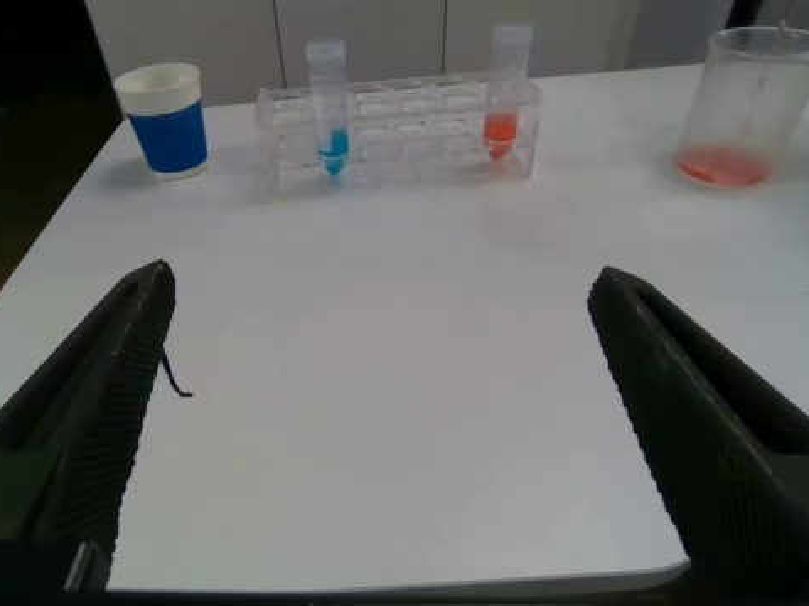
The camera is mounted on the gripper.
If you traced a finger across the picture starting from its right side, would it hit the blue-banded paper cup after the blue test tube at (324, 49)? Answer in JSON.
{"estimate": "yes"}

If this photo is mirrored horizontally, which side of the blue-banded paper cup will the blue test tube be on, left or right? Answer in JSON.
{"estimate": "left"}

